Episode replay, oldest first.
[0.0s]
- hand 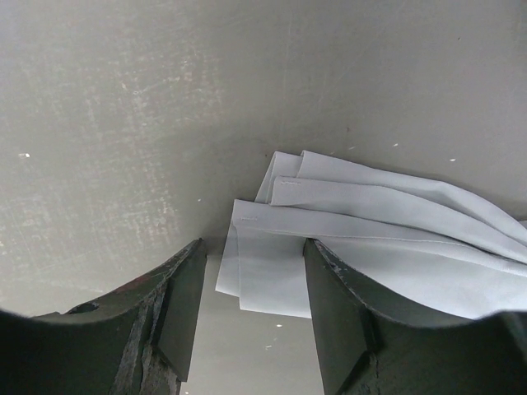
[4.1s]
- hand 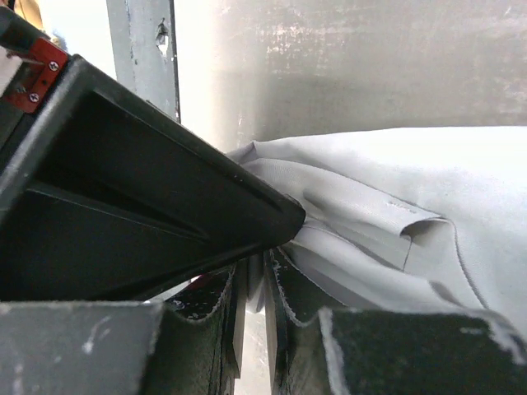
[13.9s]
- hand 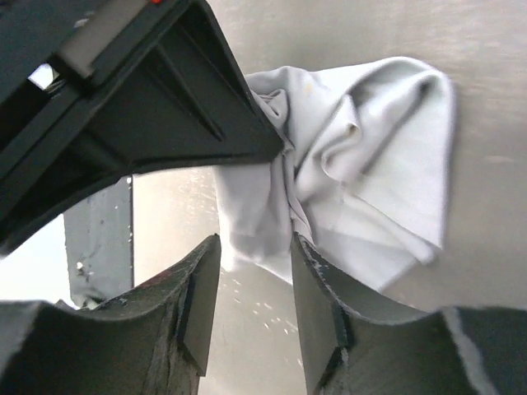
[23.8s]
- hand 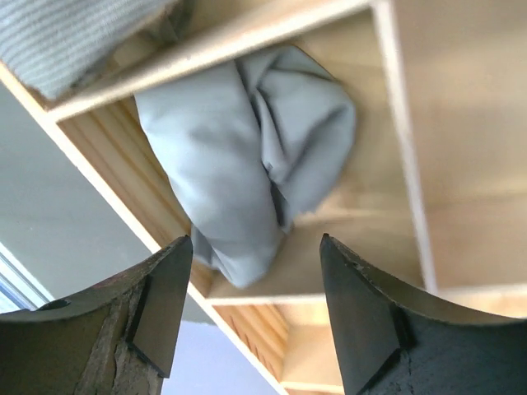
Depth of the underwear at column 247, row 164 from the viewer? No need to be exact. 13 centimeters
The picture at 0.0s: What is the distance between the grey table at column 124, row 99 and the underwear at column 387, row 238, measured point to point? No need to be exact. 13 centimeters
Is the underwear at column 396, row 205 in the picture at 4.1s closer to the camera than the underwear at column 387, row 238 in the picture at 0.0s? Yes
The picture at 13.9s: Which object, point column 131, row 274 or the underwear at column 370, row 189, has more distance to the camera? Point column 131, row 274
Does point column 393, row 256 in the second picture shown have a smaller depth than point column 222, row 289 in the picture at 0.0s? Yes
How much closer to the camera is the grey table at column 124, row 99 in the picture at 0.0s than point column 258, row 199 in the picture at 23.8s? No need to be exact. 2 centimeters
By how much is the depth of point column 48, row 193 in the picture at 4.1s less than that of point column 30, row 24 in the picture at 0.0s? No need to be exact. 4 centimeters
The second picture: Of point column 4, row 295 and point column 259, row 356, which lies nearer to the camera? Point column 4, row 295
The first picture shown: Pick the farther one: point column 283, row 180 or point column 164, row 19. Point column 283, row 180
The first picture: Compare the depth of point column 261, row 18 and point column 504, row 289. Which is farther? Point column 504, row 289
